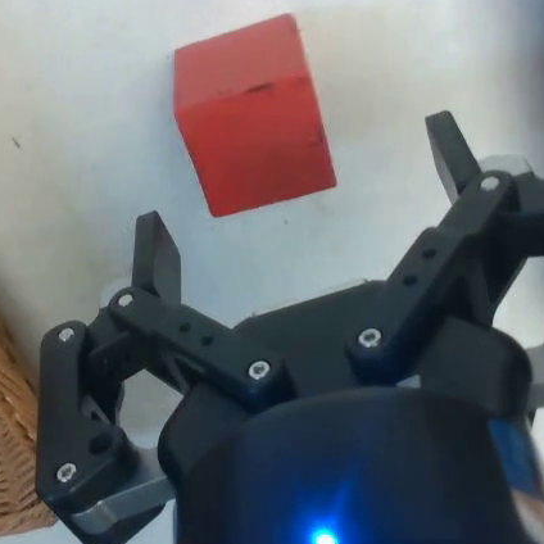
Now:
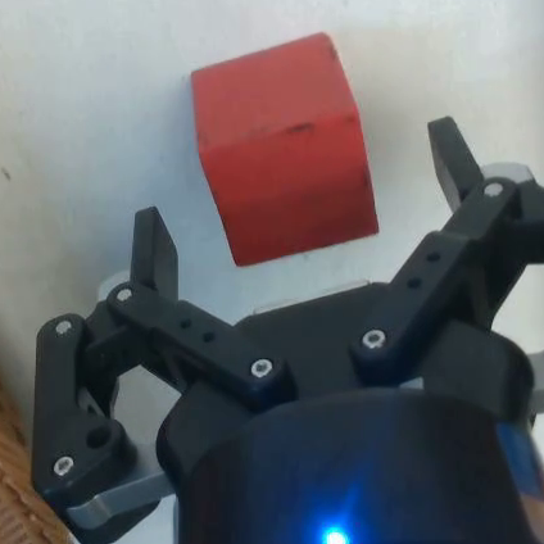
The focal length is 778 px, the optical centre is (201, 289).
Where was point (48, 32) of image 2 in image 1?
[50, 15]
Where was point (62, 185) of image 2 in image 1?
[65, 153]
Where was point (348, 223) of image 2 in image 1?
[308, 178]
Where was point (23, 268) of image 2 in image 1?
[33, 231]
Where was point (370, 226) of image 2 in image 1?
[328, 180]
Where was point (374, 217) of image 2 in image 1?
[331, 172]
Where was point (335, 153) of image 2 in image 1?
[292, 112]
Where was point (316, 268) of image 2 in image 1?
[295, 232]
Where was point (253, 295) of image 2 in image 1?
[239, 258]
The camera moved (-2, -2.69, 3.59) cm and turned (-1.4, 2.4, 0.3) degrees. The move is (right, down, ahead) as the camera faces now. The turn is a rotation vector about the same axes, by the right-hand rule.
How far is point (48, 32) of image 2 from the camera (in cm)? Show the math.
In image 1: (50, 15)
Lens distortion: small
With the camera's turn undone = (50, 15) rotated by (1.4, -2.4, -0.3) degrees = (13, -8)
Parallax in y = -8 - 32 = -40 px
Pixels from centre = -8 - 289 = -297 px
Depth = (focal length · move down - pixels from centre · move ahead) / parallax = (778 · (-2.69) - (-297) · 3.59) / (-40) = (-2092.82 - (-1066.23)) / (-40) = -1026.59 / (-40) = 25.7 cm
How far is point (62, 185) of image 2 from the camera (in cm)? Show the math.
In image 1: (65, 153)
Lens distortion: small
With the camera's turn undone = (65, 153) rotated by (1.4, -2.4, -0.3) degrees = (30, 133)
Parallax in y = 133 - 185 = -52 px
Pixels from centre = 133 - 289 = -156 px
Depth = (focal length · move down - pixels from centre · move ahead) / parallax = (778 · (-2.69) - (-156) · 3.59) / (-52) = (-2092.82 - (-560.04)) / (-52) = -1532.78 / (-52) = 29.5 cm
